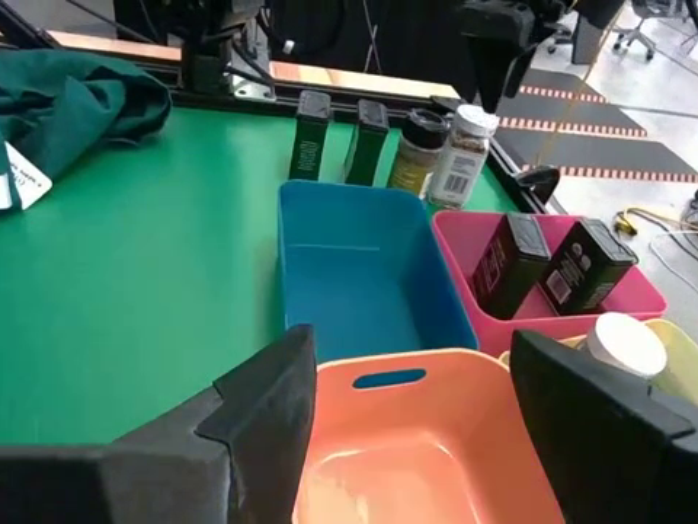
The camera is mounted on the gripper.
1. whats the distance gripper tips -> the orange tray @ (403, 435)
The fingertips are 0.235 m from the orange tray @ (403, 435).
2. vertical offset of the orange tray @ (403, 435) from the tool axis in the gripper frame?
In gripper coordinates, the vertical correction needed to align with the orange tray @ (403, 435) is 0.167 m down.
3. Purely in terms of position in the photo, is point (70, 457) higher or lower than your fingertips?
In the photo, point (70, 457) appears lower than the fingertips.
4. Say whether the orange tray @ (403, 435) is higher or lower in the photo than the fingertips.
In the photo, the orange tray @ (403, 435) appears lower than the fingertips.
